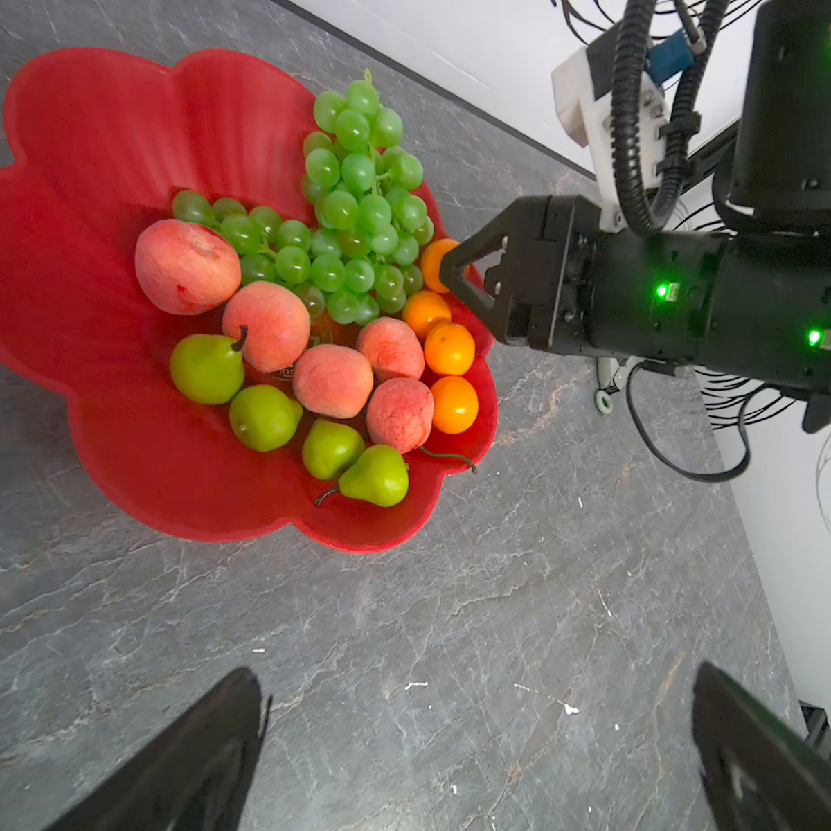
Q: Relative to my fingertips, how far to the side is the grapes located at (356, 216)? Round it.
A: Left by 0.07 meters.
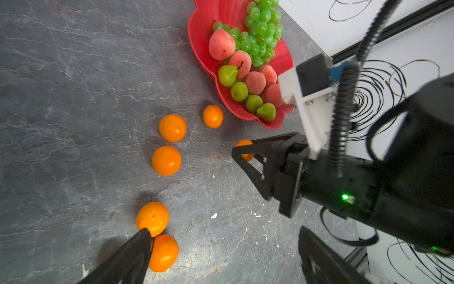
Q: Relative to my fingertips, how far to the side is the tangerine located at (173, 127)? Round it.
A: Left by 0.06 meters.
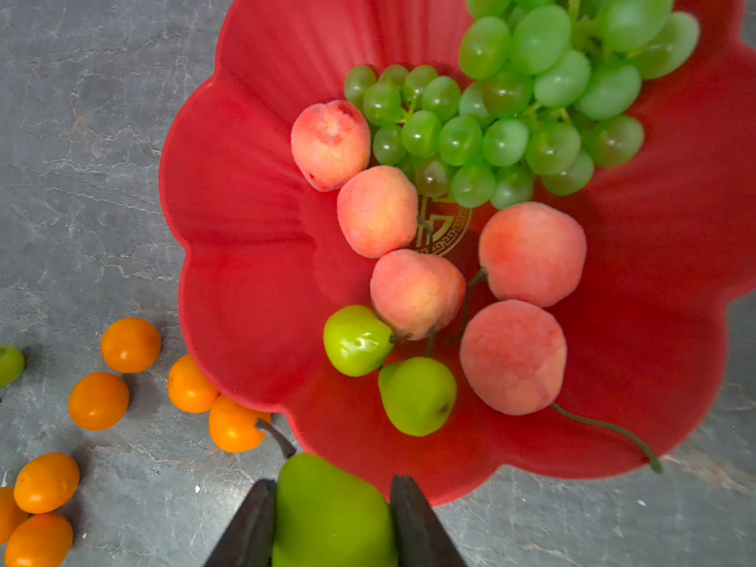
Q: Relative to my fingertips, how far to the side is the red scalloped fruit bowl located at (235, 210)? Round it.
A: Left by 0.05 meters.
